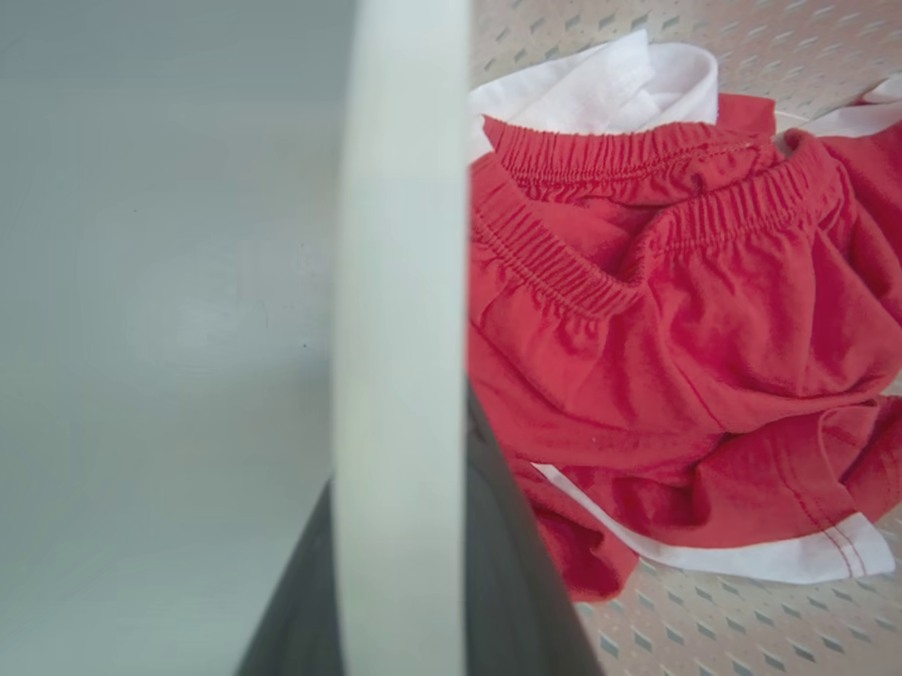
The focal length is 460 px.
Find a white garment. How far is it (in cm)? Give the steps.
Location: (631, 85)
Opposite edges: (583, 51), (596, 133)
Apparent size = sqrt((596 - 583)**2 + (133 - 51)**2) = 83 px
Actual size ~ 2.7 cm
Depth = focal length * actual size / apparent size = 460 * 2.7 / 83 = 15.0 cm
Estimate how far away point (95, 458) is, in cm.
19.3
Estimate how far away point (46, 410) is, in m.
0.189
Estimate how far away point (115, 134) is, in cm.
17.4
